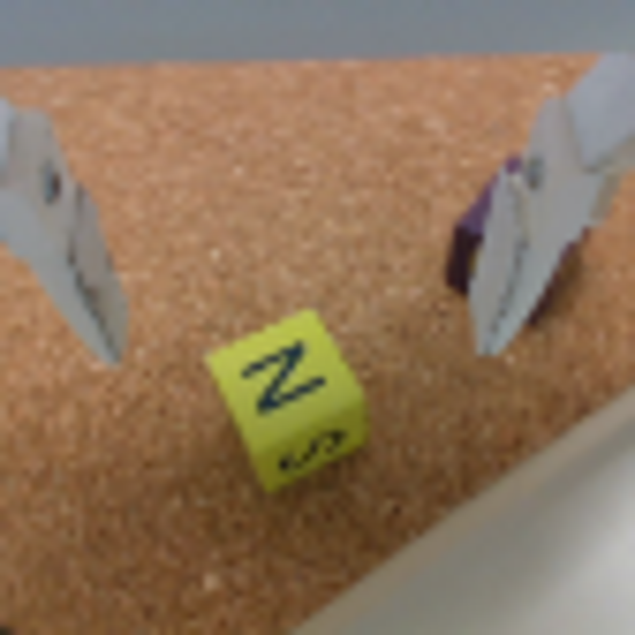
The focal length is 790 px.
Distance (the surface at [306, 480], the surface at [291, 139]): 5.6 in
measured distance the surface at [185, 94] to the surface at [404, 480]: 7.5 in
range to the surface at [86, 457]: 9.9 in
